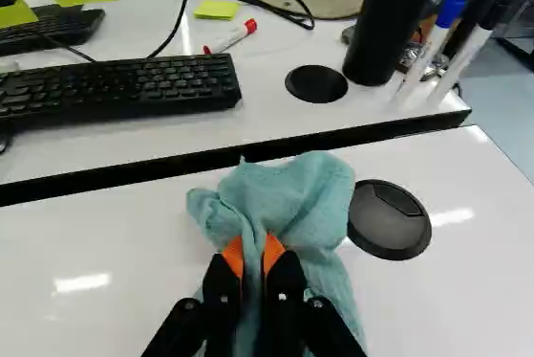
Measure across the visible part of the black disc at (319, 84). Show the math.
Actual size ≈ 8.8 cm
Edge pixels: (286, 84), (347, 84)
Size in pixels = 347 - 286 = 61 px
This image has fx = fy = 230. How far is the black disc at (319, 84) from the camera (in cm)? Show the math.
Depth = focal length · actual size / size in pixels = 230 · 8.8 / 61 = 33.2 cm
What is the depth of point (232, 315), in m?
0.12
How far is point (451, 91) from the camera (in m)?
0.33
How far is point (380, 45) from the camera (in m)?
0.29
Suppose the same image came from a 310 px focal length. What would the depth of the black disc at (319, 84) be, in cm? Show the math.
Depth = focal length · actual size / size in pixels = 310 · 8.8 / 61 = 44.7 cm
